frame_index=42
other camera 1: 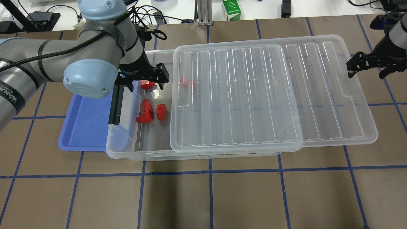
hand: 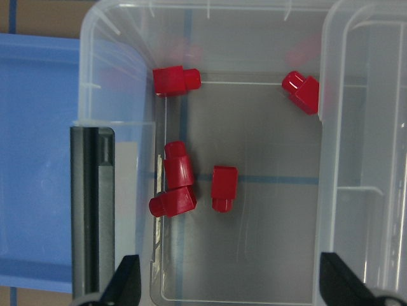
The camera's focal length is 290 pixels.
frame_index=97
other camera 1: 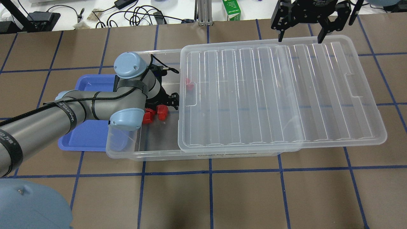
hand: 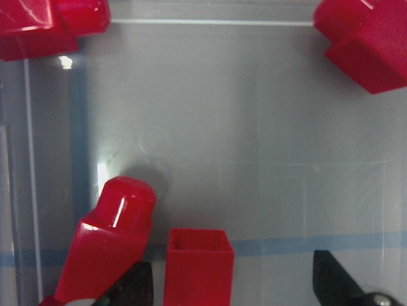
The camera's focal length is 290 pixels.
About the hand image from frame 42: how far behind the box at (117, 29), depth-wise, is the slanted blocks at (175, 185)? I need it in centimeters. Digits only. 11.6
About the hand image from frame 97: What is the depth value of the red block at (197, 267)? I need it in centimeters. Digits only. 13.4
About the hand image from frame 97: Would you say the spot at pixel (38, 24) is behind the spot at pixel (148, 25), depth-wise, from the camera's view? No
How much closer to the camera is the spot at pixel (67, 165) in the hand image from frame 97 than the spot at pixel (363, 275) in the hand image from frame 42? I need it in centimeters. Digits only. 24.2
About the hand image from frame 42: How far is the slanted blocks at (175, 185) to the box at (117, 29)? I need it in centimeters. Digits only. 18.8
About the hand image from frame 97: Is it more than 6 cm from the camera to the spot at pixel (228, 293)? Yes
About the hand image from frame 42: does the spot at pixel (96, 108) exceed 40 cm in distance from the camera No
